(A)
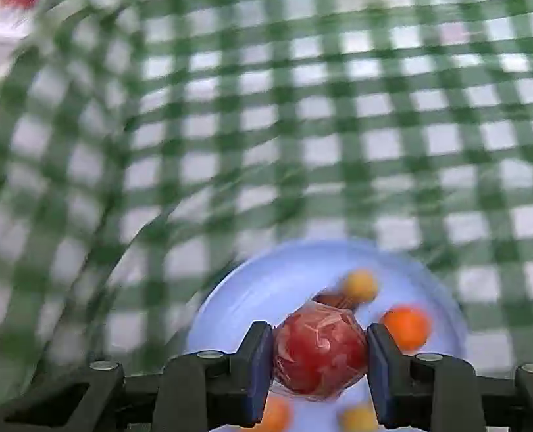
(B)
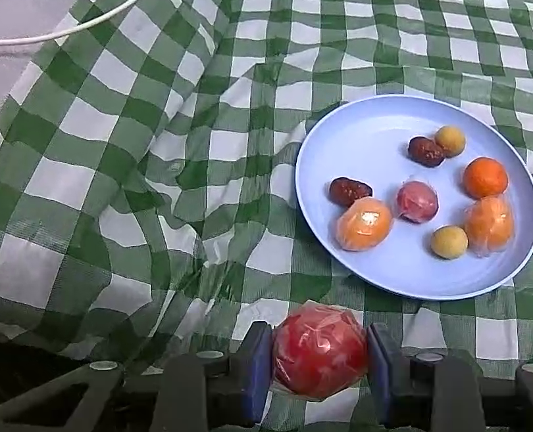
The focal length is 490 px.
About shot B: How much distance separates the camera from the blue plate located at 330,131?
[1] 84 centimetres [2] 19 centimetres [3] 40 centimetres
[3]
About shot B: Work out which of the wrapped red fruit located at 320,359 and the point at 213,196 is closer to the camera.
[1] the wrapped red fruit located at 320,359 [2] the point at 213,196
[1]
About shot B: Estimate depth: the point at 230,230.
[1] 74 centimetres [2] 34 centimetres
[2]
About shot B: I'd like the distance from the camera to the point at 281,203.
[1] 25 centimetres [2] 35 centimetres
[2]
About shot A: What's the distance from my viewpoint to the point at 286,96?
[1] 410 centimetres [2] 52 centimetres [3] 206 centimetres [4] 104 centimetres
[2]
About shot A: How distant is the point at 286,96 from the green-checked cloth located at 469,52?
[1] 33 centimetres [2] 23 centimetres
[2]
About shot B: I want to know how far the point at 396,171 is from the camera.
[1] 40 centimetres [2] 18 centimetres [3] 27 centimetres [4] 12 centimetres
[1]
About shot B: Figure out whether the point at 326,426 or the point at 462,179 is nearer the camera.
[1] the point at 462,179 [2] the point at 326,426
[2]
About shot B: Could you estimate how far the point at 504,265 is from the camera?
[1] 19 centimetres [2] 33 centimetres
[2]
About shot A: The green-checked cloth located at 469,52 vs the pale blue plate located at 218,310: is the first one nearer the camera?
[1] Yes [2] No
[2]
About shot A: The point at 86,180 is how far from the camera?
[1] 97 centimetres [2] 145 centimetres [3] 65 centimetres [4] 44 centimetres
[4]
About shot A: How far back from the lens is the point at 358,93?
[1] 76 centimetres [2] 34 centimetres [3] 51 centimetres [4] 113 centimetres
[3]
